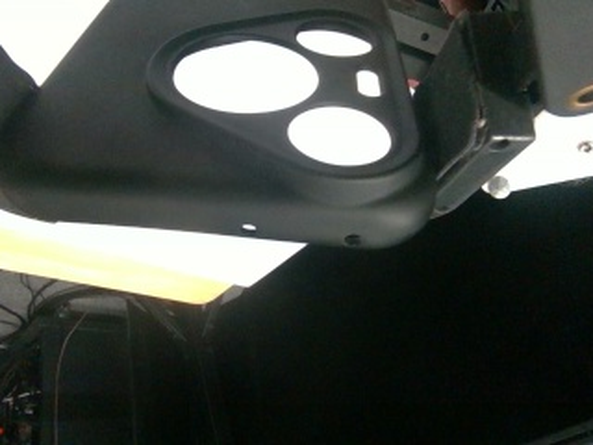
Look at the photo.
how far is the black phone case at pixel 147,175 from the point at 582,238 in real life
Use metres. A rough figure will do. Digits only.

0.99

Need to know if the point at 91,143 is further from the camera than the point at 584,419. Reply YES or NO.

NO

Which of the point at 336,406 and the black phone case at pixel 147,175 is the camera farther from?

point at 336,406

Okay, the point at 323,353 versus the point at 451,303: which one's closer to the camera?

point at 451,303

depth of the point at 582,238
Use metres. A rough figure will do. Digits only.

0.85

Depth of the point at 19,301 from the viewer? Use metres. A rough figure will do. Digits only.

1.48

